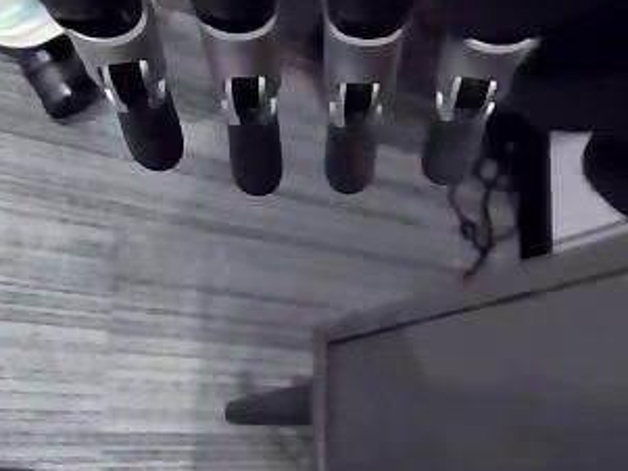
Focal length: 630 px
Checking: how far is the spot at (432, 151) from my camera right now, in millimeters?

164 mm

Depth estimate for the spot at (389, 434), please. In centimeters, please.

35.5 cm

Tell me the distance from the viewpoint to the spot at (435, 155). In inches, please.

6.2 in

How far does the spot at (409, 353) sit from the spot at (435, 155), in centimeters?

21.1 cm

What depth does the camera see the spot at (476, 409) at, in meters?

0.297 m

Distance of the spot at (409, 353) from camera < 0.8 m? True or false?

true

